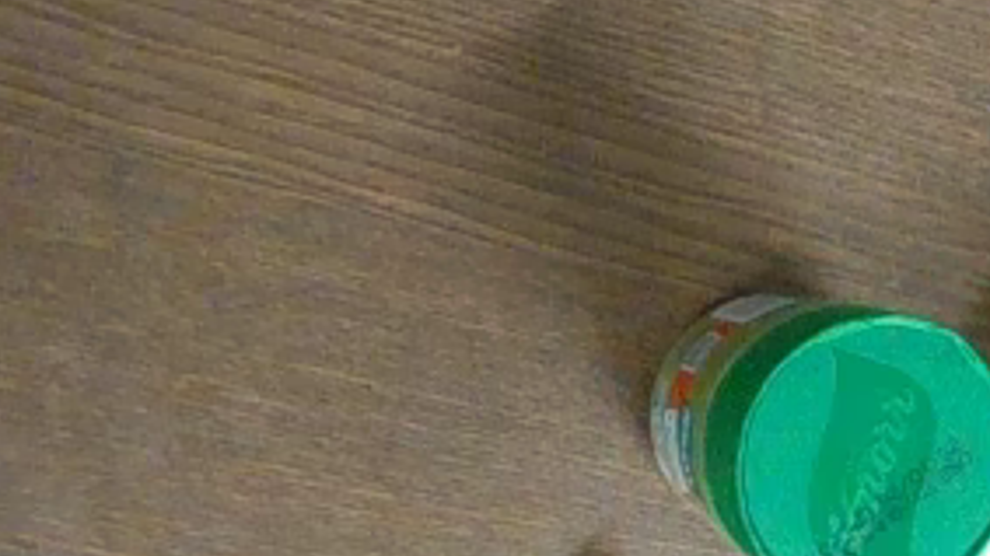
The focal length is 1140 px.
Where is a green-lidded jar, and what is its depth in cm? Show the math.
Location: (830, 410)
Edge pixels: (739, 542), (943, 326)
Span in pixels = sqrt((943 - 739)^2 + (542 - 326)^2) = 297 px
Actual span ≈ 6.4 cm
Distance = focal length * actual span / span in pixels = 1140 * 6.4 / 297 = 24.6 cm
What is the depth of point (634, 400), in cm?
32.1
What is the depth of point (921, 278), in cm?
33.3
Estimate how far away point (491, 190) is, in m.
0.309
